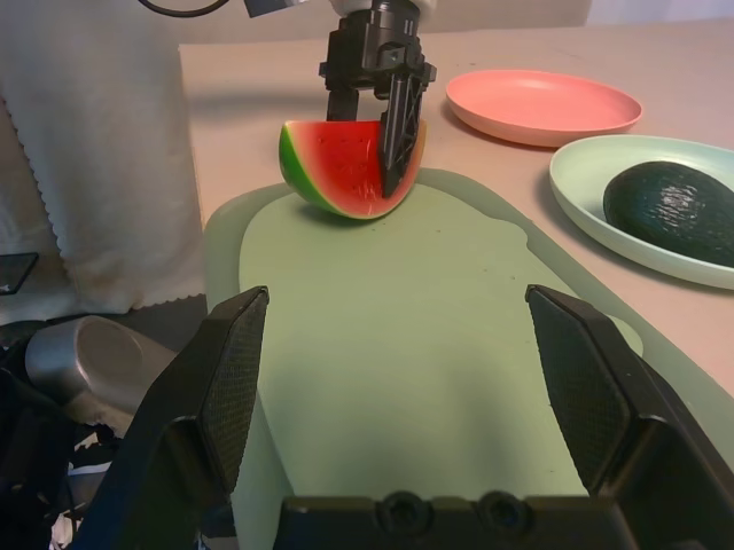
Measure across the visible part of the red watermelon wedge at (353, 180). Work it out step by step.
Real span: about 5.9 cm
Edges: (353, 122), (353, 218)
Span in pixels = 218 - 122 = 96 px
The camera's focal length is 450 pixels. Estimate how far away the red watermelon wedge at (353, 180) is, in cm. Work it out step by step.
Depth = focal length * real span / span in pixels = 450 * 5.9 / 96 = 27.7 cm
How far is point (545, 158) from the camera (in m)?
0.38
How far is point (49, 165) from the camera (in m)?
0.91
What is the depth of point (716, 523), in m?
0.07
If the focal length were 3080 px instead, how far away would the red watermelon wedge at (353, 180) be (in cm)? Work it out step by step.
Depth = focal length * real span / span in pixels = 3080 * 5.9 / 96 = 189.3 cm
